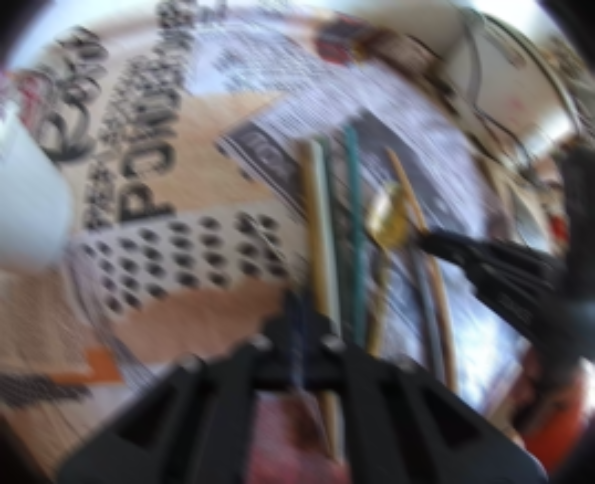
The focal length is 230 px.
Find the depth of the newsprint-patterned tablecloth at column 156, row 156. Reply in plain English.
The camera is 13.0 cm from the newsprint-patterned tablecloth at column 156, row 156.
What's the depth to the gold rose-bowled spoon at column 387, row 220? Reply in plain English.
15.3 cm, roughly.
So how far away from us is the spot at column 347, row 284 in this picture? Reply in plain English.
14.0 cm or so.
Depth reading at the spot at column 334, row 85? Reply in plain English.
The depth is 20.1 cm.
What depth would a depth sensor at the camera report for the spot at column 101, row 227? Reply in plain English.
I'd estimate 10.7 cm.
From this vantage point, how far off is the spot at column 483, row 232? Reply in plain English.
Around 20.7 cm.
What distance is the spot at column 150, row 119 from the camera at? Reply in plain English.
It's roughly 13.5 cm from the lens.
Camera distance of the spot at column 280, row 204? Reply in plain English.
Close to 14.5 cm.
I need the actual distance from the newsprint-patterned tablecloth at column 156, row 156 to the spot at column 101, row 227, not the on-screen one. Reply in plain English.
About 6.2 cm, straight-line.
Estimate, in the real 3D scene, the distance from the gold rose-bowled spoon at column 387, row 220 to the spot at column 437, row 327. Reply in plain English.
The distance is about 10.0 cm.
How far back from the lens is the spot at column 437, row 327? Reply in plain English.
About 15.3 cm from the camera.
